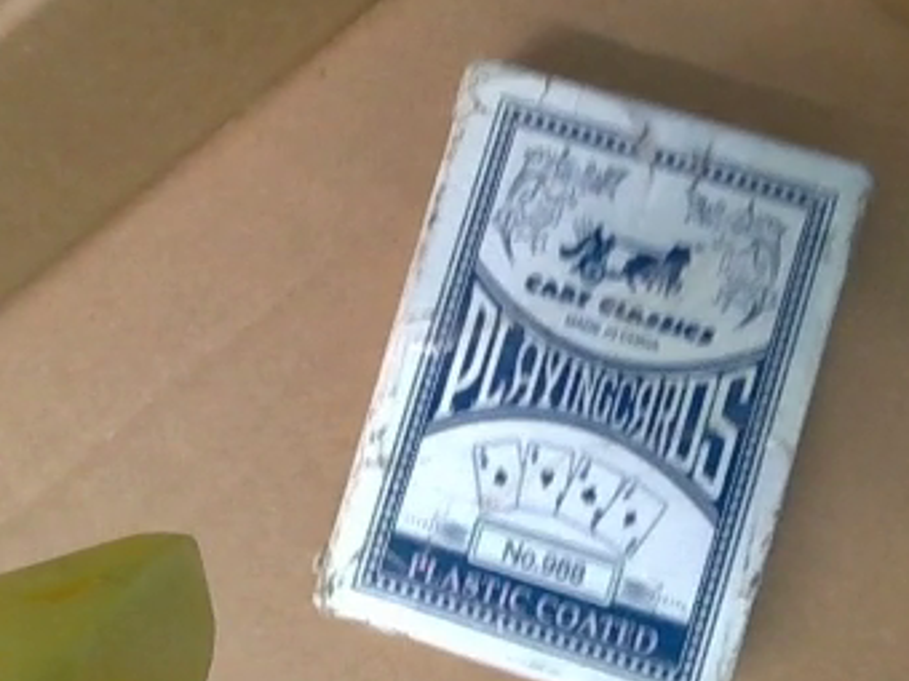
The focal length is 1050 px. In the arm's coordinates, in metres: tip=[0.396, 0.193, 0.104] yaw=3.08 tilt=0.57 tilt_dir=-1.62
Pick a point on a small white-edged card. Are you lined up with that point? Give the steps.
Small white-edged card: pixel (570, 474)
Where the gripper would land: (597, 472)
Gap right in the picture ≈ -0.004 m
Gap up in the picture ≈ 0.000 m
Picture right, in the arm's axes = (cos(yaw), sin(yaw)) = (cos(3.08), sin(3.08)) = (-0.998, 0.062)
Picture up, in the arm's axes = (-sin(yaw), cos(yaw)) = (-0.062, -0.998)
Move = gap right · picture right + gap up · picture up = -0.004 · (-0.998, 0.062) + 0.000 · (-0.062, -0.998) = (0.004, 0.000) m
Target = tip + move = (0.396, 0.193) + (0.004, 0.000) = (0.400, 0.193) m
Distance to move = √(0.004² + 0.000²) = 0.004 m
Lined up (within 0.02 m)? 0.004 < 0.02, so yes
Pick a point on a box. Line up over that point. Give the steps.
Box: pixel (68, 300)
Where the gripper would land: (597, 472)
Gap right in the picture ≈ -0.095 m
Gap up in the picture ≈ 0.027 m
Picture right, in the arm's axes = (cos(yaw), sin(yaw)) = (cos(3.08), sin(3.08)) = (-0.998, 0.062)
Picture up, in the arm's axes = (-sin(yaw), cos(yaw)) = (-0.062, -0.998)
Move = gap right · picture right + gap up · picture up = -0.095 · (-0.998, 0.062) + 0.027 · (-0.062, -0.998) = (0.093, -0.033) m
Target = tip + move = (0.396, 0.193) + (0.093, -0.033) = (0.489, 0.160) m
Distance to move = √(0.093² + (-0.033)²) = 0.099 m
Lined up before moving (within 0.02 m)? 0.099 ≥ 0.02, so no
